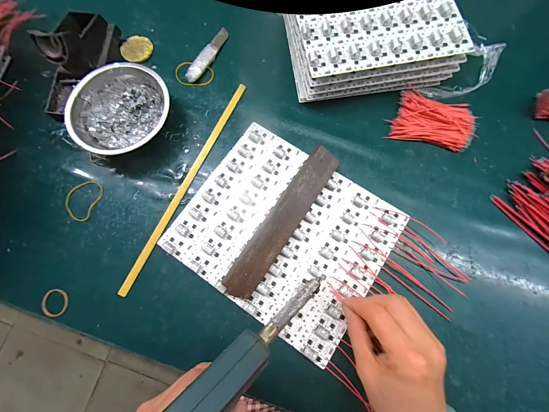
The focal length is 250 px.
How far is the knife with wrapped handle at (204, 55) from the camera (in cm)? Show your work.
Edges: (227, 31), (187, 81)
True size ≈ 9.5 cm
Size in the image = √((227 − 187)² + (81 − 31)²) = 64 px
Distance from the camera = focal length × true size ÷ size in the image = 250 × 9.5 ÷ 64 = 37.1 cm
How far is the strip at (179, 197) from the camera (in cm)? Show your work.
Edges: (243, 85), (121, 296)
True size ≈ 31.8 cm
Size in the image = √((243 − 121)² + (296 − 85)²) = 244 px
Distance from the camera = focal length × true size ÷ size in the image = 250 × 31.8 ÷ 244 = 32.6 cm
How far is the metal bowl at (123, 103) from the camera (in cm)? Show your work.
Edges: (64, 109), (169, 109)
True size ≈ 13.9 cm
Size in the image = 169 − 64 = 105 px
Distance from the camera = focal length × true size ÷ size in the image = 250 × 13.9 ÷ 105 = 33.1 cm
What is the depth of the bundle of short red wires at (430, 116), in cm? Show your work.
Edges: (386, 121), (473, 137)
True size ≈ 11.8 cm
Size in the image = √((473 − 386)² + (137 − 121)²) = 88 px
Distance from the camera = focal length × true size ÷ size in the image = 250 × 11.8 ÷ 88 = 33.5 cm
